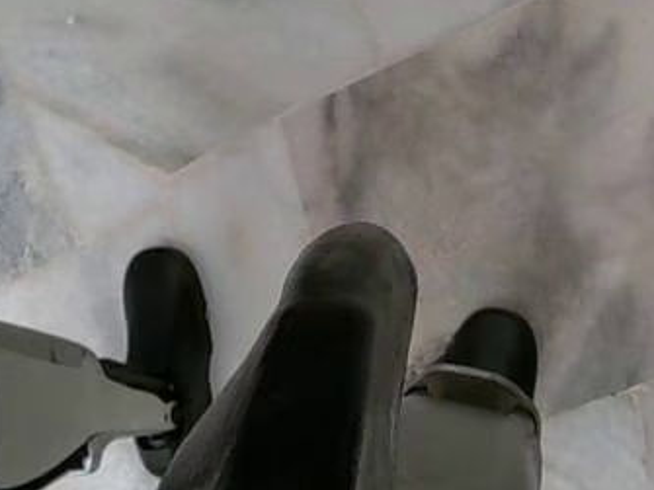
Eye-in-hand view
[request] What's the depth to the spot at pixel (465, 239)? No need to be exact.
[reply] 62 cm
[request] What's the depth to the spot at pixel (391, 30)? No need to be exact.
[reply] 63 cm
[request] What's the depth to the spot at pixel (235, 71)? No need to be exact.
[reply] 67 cm
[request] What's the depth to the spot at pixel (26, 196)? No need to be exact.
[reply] 73 cm
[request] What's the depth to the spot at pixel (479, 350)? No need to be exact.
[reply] 58 cm
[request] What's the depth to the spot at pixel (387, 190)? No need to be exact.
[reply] 64 cm
